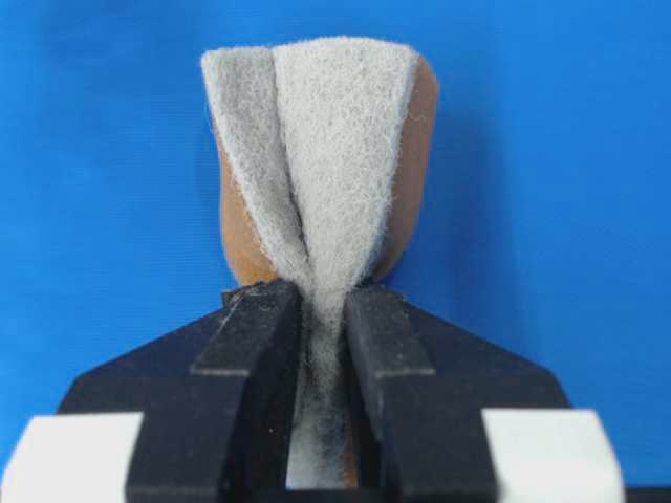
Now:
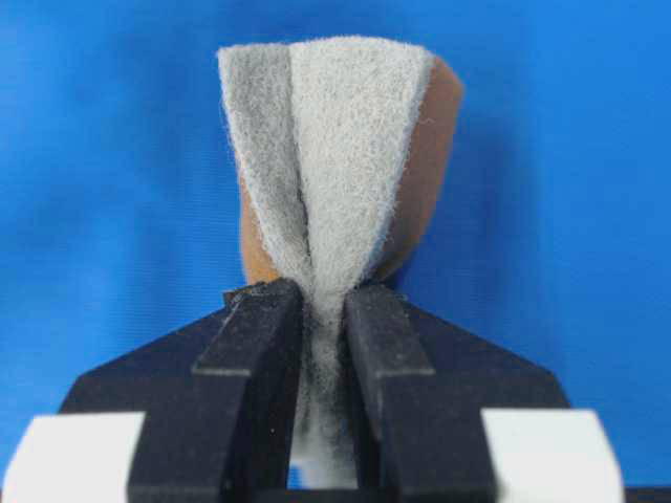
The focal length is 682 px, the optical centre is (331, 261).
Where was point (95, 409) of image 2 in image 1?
on the gripper
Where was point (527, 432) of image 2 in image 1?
on the gripper
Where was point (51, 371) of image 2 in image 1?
out of view
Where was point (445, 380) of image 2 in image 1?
on the gripper
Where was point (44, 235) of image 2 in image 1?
out of view
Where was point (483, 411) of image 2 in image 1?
on the gripper
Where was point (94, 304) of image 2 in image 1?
out of view
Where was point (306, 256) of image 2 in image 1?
moved
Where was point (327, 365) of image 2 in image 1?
moved
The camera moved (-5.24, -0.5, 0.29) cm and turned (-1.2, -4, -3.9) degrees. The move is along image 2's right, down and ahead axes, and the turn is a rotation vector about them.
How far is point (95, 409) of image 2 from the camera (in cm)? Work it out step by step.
Same point in image 1: it moves with the camera, so can't triangulate
Depth ≈ 7.7 cm
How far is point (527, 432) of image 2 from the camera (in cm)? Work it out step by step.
Same point in image 1: it moves with the camera, so can't triangulate
Depth ≈ 7.4 cm
